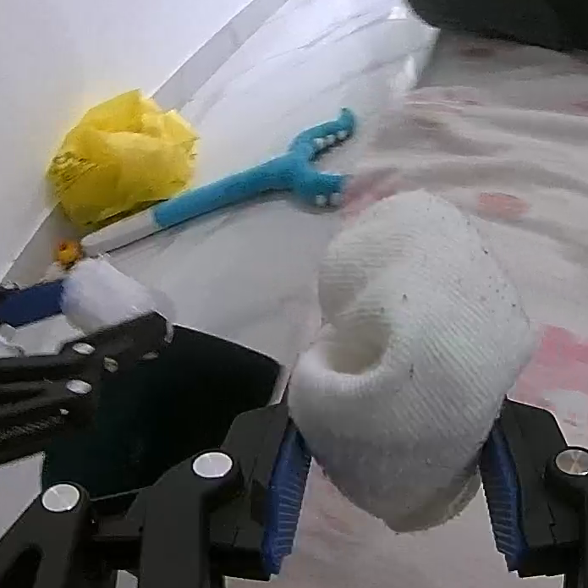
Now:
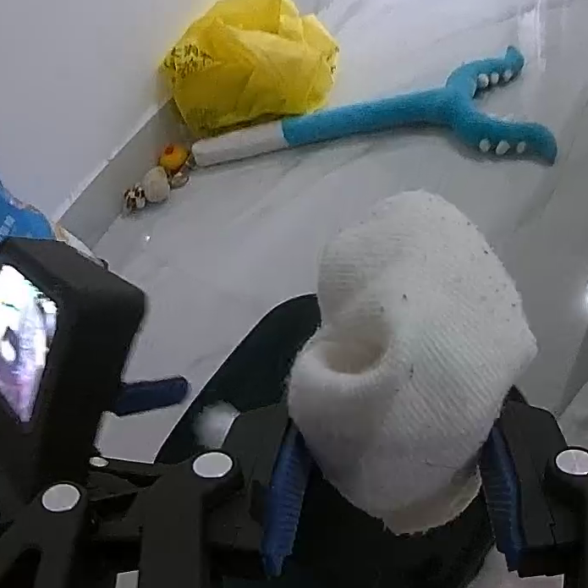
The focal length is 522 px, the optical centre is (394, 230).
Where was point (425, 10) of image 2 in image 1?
[275, 89]
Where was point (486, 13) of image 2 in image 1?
[327, 81]
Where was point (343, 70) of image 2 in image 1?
[204, 155]
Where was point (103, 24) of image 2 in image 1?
out of view
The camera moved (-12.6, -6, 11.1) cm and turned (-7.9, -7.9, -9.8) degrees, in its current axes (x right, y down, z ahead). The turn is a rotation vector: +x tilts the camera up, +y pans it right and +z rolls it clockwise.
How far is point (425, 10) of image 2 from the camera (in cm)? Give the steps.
In image 1: (275, 89)
Lens distortion: too large to triangulate
Estimated depth ≈ 113.8 cm
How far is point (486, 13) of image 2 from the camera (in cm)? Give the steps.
In image 1: (327, 81)
Lens distortion: too large to triangulate
Estimated depth ≈ 110.2 cm
